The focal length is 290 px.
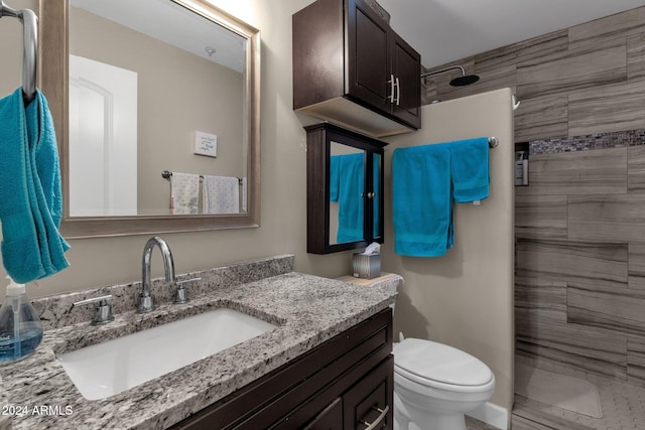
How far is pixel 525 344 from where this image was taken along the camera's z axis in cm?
237

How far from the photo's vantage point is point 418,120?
188 centimetres

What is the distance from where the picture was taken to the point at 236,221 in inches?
46.9

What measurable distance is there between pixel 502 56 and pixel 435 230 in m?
1.78

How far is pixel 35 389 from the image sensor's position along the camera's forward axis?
0.49 m

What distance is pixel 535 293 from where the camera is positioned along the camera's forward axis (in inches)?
92.0

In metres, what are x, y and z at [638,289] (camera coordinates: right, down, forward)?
(2.15, 0.51, 1.99)

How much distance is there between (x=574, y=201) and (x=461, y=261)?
3.73 feet

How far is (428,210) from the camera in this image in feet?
6.06

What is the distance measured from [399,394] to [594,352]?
173 cm

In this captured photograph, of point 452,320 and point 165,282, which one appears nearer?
point 165,282

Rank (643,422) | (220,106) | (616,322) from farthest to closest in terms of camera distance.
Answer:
1. (616,322)
2. (643,422)
3. (220,106)

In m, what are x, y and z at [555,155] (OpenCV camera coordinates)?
(1.81, -0.46, 2.27)

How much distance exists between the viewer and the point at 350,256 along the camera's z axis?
1.80 meters

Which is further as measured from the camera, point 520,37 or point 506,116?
point 520,37

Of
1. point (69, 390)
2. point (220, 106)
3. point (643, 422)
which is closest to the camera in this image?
point (69, 390)

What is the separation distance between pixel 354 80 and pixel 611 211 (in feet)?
6.99

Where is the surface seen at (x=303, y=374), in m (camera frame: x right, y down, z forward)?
(-0.04, 0.37, 0.69)

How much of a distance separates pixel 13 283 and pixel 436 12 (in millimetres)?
2522

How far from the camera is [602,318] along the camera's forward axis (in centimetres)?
210

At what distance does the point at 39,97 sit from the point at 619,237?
304 cm

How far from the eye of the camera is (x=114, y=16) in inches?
35.6
